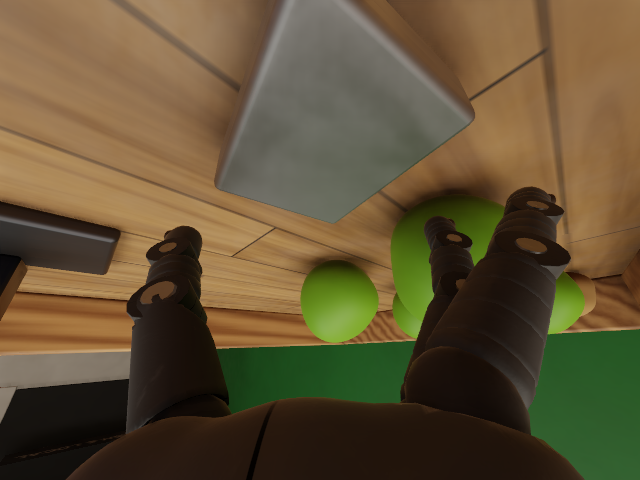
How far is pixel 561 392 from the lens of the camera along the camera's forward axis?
75.3cm

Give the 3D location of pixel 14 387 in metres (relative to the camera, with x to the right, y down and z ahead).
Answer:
(-3.161, 1.526, 2.338)

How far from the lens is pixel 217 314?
28.18 inches

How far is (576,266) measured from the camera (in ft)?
1.520

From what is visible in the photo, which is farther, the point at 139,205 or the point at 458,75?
the point at 139,205

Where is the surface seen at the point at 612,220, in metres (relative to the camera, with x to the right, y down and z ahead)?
(0.367, -0.024, 0.284)

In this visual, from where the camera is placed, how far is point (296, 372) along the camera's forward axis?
1.667m

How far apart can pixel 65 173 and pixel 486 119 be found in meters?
0.309

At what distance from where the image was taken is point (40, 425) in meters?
2.369

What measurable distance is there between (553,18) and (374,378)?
142.5 cm

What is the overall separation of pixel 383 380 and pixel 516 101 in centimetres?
135.4

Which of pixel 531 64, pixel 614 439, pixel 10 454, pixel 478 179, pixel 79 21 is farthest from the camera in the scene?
pixel 10 454

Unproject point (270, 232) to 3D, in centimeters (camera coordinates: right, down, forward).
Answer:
(-6.1, -0.9, 27.8)

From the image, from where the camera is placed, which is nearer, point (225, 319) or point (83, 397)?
point (225, 319)

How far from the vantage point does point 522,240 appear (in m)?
0.067

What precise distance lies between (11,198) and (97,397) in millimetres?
3946

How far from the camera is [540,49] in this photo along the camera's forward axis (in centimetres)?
11.3

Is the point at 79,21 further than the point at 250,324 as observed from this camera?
No

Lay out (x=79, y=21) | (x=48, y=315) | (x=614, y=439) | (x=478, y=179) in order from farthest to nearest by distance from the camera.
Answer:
(x=614, y=439) → (x=48, y=315) → (x=478, y=179) → (x=79, y=21)

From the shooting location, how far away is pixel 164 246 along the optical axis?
11.1 cm

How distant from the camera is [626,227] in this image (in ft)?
0.997

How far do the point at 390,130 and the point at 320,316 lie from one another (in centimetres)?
26.9

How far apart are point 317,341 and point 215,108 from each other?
37.94 inches
